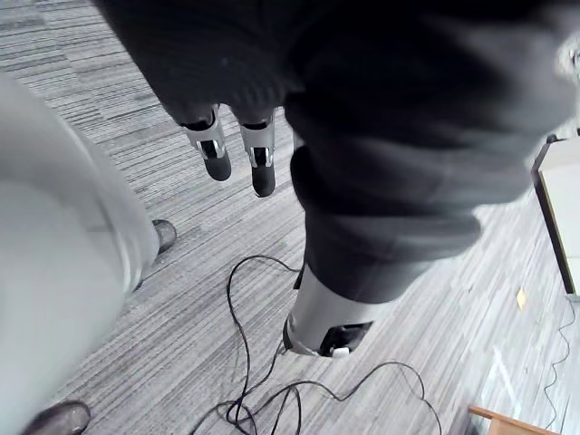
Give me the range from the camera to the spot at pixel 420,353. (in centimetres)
100.3 centimetres

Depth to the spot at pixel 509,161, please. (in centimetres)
6.6 centimetres

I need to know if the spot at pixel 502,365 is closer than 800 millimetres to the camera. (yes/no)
no

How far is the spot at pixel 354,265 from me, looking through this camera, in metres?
0.087 metres

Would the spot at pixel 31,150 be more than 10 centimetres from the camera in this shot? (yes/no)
yes

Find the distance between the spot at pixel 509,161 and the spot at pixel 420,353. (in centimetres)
112.7 centimetres

